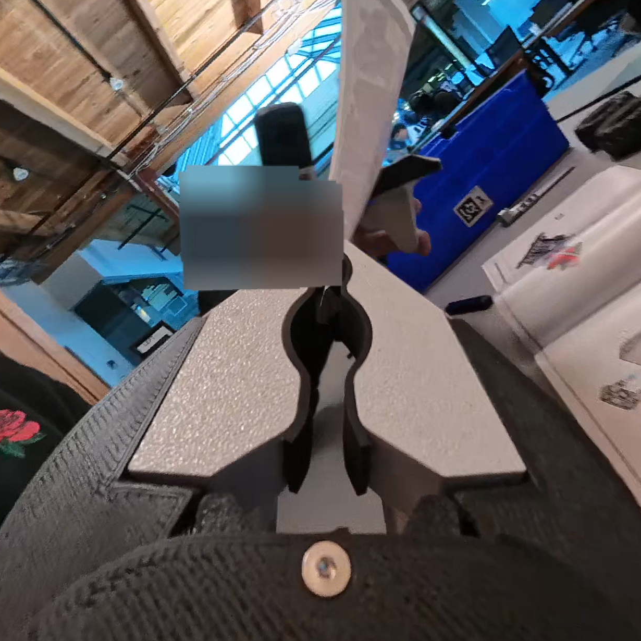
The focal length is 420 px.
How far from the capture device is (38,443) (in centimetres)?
32.5

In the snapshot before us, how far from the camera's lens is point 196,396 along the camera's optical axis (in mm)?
78

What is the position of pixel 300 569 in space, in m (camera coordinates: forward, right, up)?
(0.054, -0.002, -0.029)

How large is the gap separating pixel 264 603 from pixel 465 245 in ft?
1.571

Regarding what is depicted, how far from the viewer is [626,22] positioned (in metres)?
2.083

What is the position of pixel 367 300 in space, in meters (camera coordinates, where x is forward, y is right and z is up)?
(0.100, 0.011, 0.006)

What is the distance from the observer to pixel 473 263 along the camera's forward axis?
42.6 centimetres

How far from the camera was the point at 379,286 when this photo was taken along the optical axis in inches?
4.12

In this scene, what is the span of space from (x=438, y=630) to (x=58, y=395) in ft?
1.392

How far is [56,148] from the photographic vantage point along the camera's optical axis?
4.219 metres

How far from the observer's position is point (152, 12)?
329.6cm

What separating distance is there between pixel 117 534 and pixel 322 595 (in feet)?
0.094

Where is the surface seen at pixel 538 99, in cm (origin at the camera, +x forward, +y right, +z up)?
(44.3, 24.6, 25.2)

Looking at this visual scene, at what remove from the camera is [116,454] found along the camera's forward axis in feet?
0.228

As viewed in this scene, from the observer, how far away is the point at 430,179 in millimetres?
453
